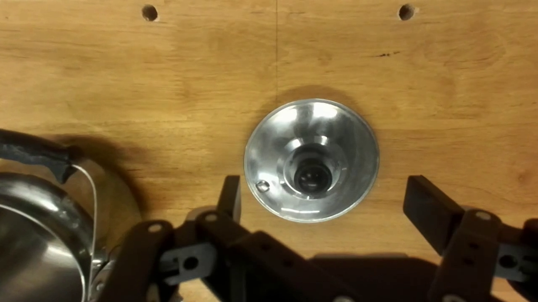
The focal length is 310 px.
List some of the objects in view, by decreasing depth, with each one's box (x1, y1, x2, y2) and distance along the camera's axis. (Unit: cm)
silver metal lid: [0, 172, 92, 302], 25.8 cm
silver metal lid: [244, 99, 379, 223], 21.1 cm
stainless steel kettle: [0, 129, 140, 302], 17.6 cm

